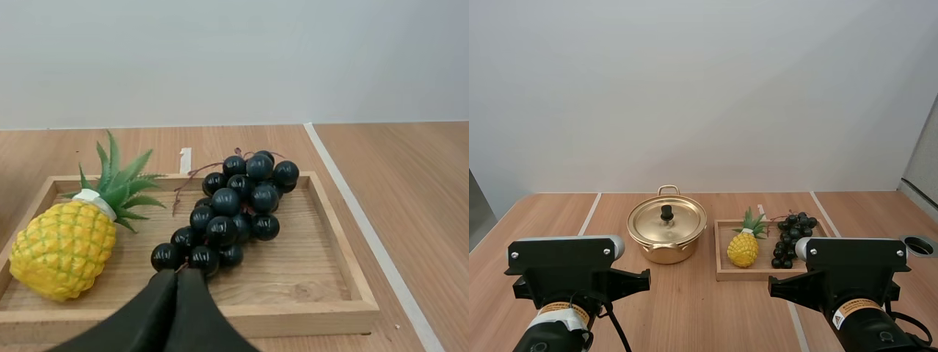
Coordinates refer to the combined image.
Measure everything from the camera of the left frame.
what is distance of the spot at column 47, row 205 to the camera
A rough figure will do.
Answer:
~32 centimetres
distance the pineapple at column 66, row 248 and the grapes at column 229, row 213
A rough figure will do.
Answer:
~11 centimetres
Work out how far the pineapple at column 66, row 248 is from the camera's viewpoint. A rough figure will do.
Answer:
~21 centimetres
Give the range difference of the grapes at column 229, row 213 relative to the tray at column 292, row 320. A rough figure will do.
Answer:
~3 centimetres
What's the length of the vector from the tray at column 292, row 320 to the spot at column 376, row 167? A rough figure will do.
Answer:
~25 centimetres
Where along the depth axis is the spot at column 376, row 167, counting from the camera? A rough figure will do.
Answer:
~41 centimetres
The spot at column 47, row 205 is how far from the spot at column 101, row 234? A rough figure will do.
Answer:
~11 centimetres
